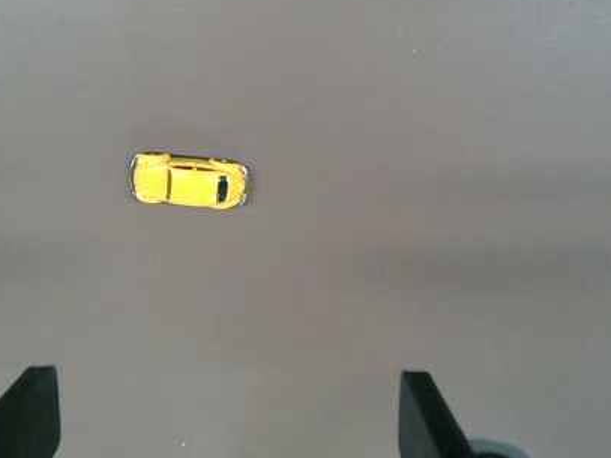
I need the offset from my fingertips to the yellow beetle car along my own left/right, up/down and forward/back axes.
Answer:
left: 6.4 cm, up: 0.9 cm, forward: 37.3 cm
